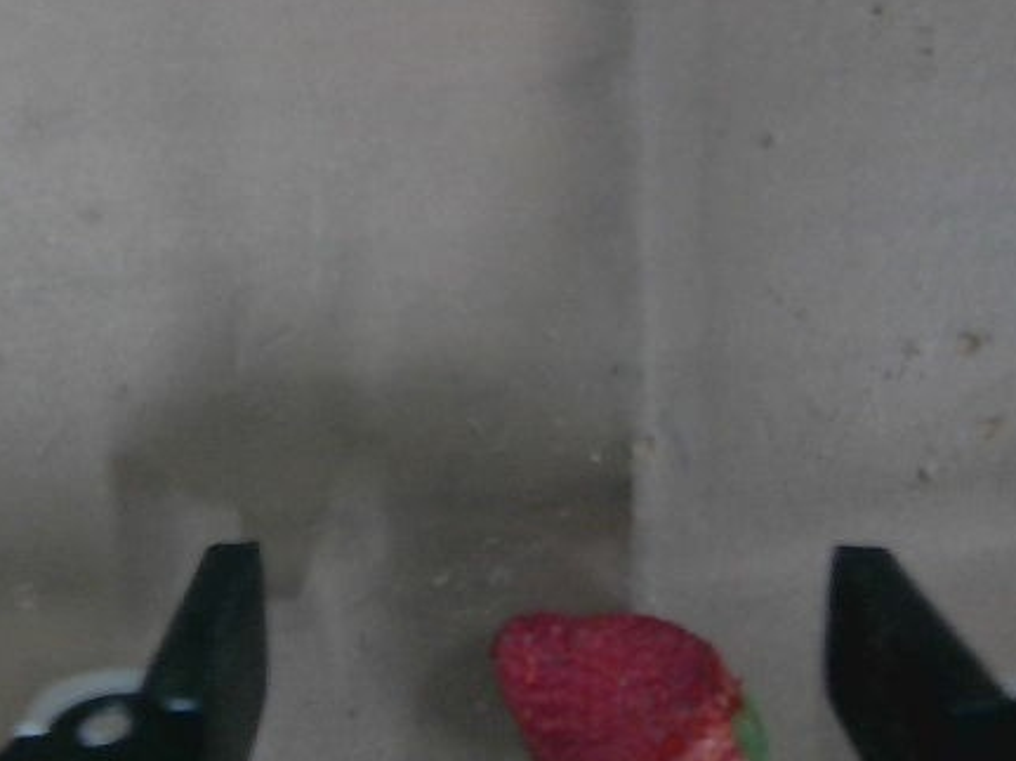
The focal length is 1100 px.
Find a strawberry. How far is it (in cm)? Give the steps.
Pixel: (630, 710)
Edges: (508, 705), (746, 705)
Size in pixels = 746 - 508 = 238 px
Real size ≈ 3.2 cm
Depth = focal length × real size / size in pixels = 1100 × 3.2 / 238 = 14.8 cm
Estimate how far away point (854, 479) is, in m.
0.171
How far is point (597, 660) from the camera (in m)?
0.152
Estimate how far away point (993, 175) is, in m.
0.164
